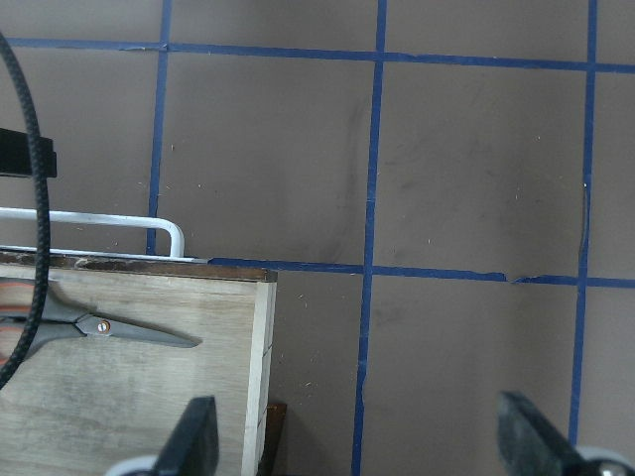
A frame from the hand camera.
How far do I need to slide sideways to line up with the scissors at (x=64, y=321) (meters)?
0.230 meters left, more or less.
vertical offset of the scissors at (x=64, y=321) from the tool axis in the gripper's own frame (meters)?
The TCP, moving up or down in the tool frame to center on the scissors at (x=64, y=321), needs to go 0.036 meters down.
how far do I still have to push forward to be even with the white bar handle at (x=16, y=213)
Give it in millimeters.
Around 227 millimeters forward.
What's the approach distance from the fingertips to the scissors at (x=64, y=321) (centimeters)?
Something like 22.5 centimeters.
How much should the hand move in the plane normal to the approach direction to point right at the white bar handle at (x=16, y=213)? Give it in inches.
The gripper should go 10.5 inches left and 2.2 inches up.
